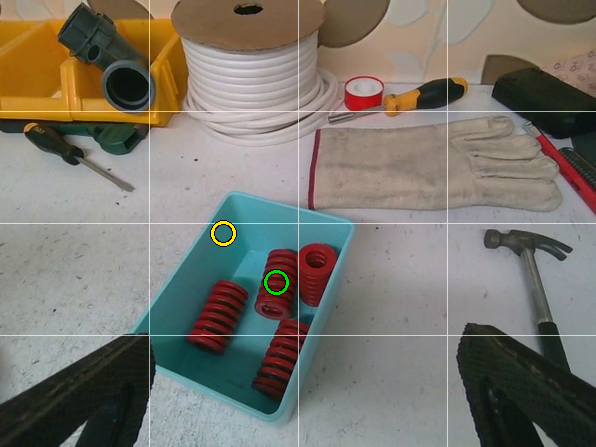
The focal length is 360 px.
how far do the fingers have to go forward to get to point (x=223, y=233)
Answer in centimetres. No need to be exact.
19 cm

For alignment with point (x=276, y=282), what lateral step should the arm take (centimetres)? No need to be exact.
Left by 2 cm

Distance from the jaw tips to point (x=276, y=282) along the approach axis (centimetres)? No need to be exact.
16 cm

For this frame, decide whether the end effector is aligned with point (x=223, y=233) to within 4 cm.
No

